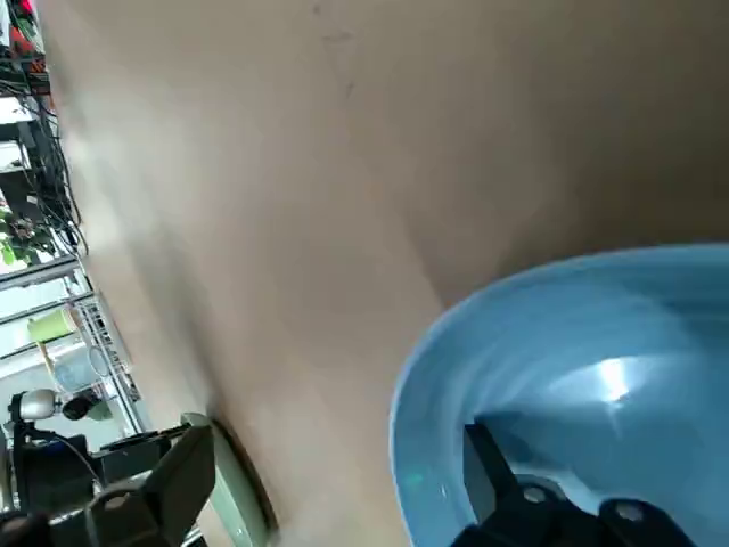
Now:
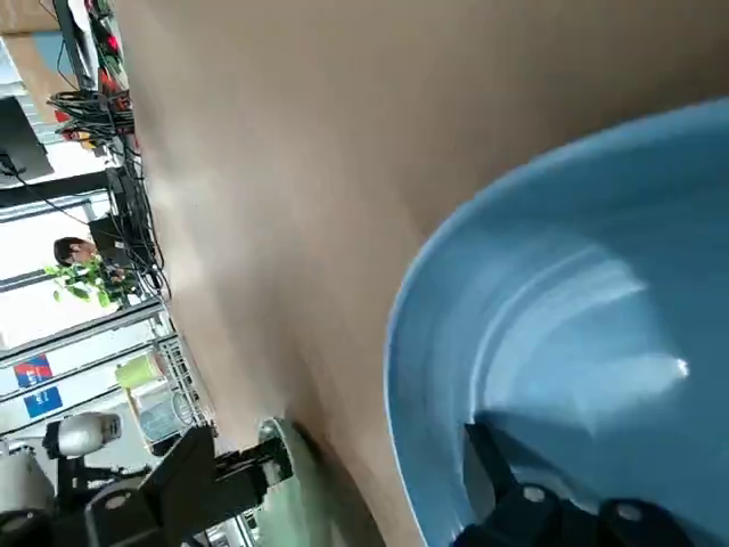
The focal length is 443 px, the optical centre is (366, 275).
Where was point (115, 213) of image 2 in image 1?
[27, 167]
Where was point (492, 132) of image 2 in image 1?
[259, 165]
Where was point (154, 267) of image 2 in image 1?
[70, 223]
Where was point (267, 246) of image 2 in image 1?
[166, 212]
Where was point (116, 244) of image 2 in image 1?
[29, 198]
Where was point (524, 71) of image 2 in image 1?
[265, 140]
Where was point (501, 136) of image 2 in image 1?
[262, 167]
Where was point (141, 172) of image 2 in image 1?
[57, 132]
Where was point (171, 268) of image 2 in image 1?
[88, 225]
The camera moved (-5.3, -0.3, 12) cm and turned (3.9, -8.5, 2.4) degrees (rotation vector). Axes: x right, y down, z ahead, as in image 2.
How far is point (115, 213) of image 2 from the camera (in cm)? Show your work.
Match in image 1: (27, 167)
Lens distortion: small
Without the rotation = (27, 167) rotated by (-3.9, 8.5, -2.4) degrees = (121, 218)
Shift in x = 121 - 115 = 6 px, too small to triangulate
Depth ≈ 104.0 cm
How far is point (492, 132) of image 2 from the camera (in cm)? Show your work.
Match in image 1: (259, 165)
Lens distortion: small
Without the rotation = (259, 165) rotated by (-3.9, 8.5, -2.4) degrees = (324, 202)
Shift in x = 324 - 492 = -168 px
Pixels from centre = 324 - 366 = -42 px
Depth = (focal length * move right - pixels from centre * move ahead) / shift = (443 * (-5.3) - (-42) * 12) / (-168) = (-2347.9 - (-504)) / (-168) = -1843.9 / (-168) = 11.0 cm
